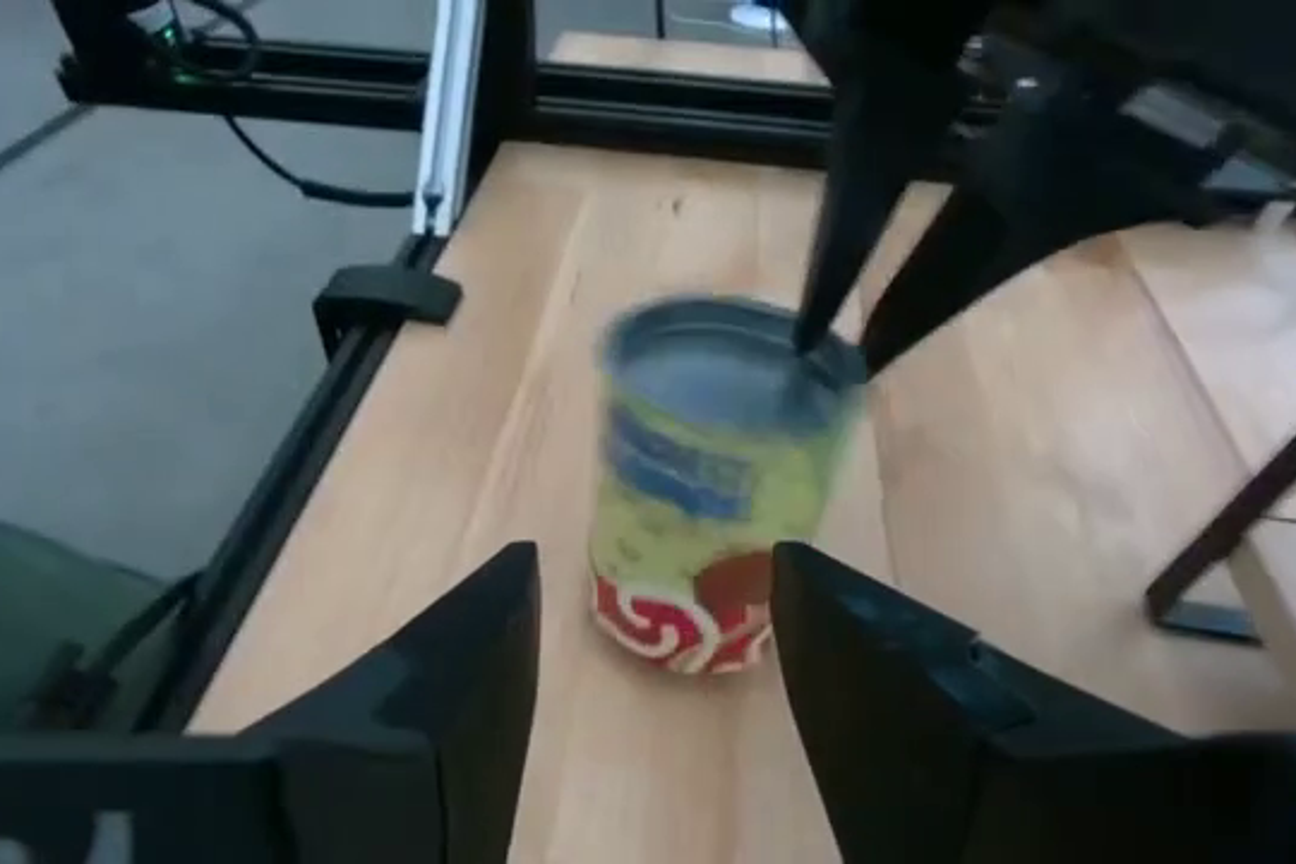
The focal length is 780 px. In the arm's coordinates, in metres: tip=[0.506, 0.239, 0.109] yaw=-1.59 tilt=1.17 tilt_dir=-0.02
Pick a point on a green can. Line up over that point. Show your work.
Green can: at (723, 490)
Spot straight below the gripper: (629, 859)
Gap right in the picture: about 0.019 m
Gap up in the picture: about 0.053 m
Picture right, in the arm's axes = (cos(yaw), sin(yaw)) = (cos(-1.59), sin(-1.59)) = (-0.019, -1.000)
Picture up, in the arm's axes = (-sin(yaw), cos(yaw)) = (1.000, -0.019)
Move = gap right * picture right + gap up * picture up = 0.019 * (-0.019, -1.000) + 0.053 * (1.000, -0.019) = (0.053, -0.020) m
New position = tip + move = (0.506, 0.239) + (0.053, -0.020) = (0.559, 0.219) m
Distance to move = sqrt(0.053^2 + (-0.020)^2) = 0.057 m
Lined up to begin with (within 0.02 m)? 0.057 >= 0.02, so no
